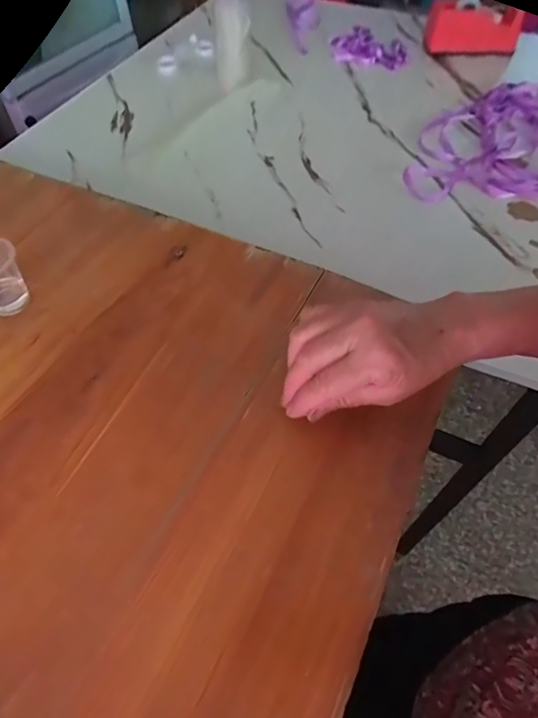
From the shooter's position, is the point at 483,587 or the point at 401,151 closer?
the point at 401,151

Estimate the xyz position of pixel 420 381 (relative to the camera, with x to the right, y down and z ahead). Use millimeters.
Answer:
(103, 15, 321)

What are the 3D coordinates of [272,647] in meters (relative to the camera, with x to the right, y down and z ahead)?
(0.002, 0.175, 0.286)

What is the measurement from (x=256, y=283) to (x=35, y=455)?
0.233 meters

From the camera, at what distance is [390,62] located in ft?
2.756

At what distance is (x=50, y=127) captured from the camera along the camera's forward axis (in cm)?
69.8

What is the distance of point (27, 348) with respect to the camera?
39.7cm

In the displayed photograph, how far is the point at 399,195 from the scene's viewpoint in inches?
24.50

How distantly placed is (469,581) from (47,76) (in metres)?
1.915

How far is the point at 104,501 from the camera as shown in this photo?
0.326 meters

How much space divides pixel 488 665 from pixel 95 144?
29.25 inches

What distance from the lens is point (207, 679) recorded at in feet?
0.904

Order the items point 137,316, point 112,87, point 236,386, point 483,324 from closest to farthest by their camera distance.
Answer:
point 483,324, point 236,386, point 137,316, point 112,87

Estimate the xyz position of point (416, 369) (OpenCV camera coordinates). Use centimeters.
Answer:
(9.7, 0.7, 31.3)

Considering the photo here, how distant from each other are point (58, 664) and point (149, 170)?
57.3 cm

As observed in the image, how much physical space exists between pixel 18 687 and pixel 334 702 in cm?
18.0

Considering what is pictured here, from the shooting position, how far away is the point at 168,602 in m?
0.297

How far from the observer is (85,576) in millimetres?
302

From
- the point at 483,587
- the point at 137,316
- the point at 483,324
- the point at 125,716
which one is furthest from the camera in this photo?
the point at 483,587

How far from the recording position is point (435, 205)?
0.593m

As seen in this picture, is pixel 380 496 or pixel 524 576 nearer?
pixel 380 496

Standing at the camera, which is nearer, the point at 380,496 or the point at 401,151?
the point at 380,496

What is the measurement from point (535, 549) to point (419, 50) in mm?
1027
